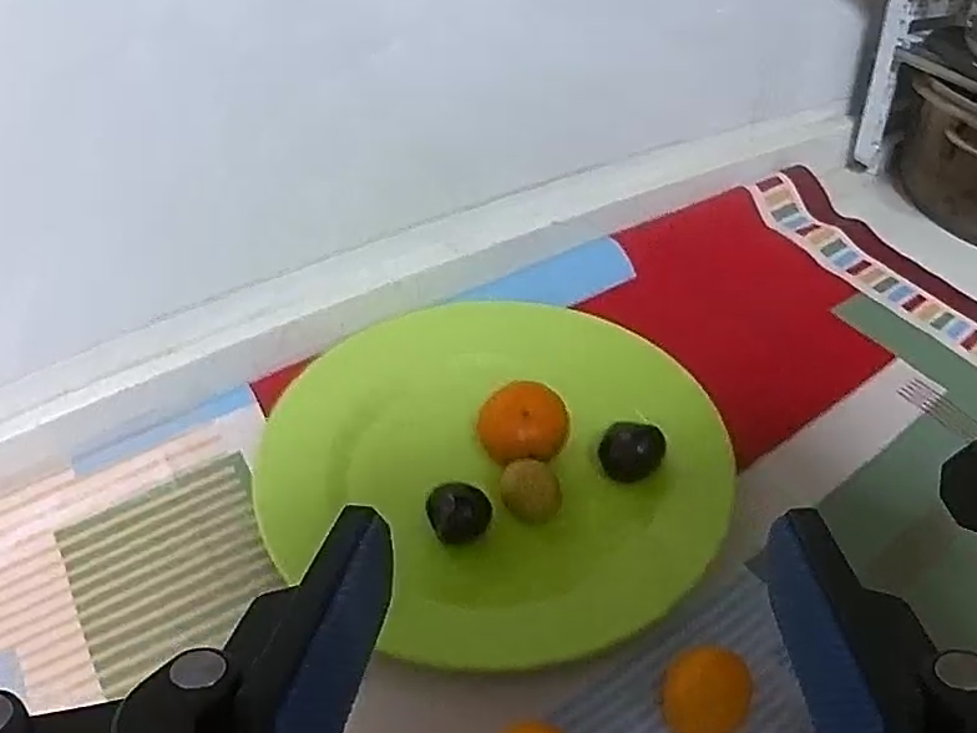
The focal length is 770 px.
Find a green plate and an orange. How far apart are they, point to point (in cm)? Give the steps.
Green plate: pixel (376, 423), depth ≈ 36.7 cm
Orange: pixel (709, 687), depth ≈ 24.8 cm
Gap in the image plane ≈ 16.7 cm
Depth gap = 36.7 − 24.8 = 11.9 cm
Total distance = √(gap in the image plane² + depth gap²) = √(16.7² + 11.9²) = 20.5 cm
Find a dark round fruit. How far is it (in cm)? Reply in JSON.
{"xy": [633, 450], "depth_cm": 33.7}
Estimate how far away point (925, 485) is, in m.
0.36
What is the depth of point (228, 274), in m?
0.35
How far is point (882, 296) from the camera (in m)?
0.49
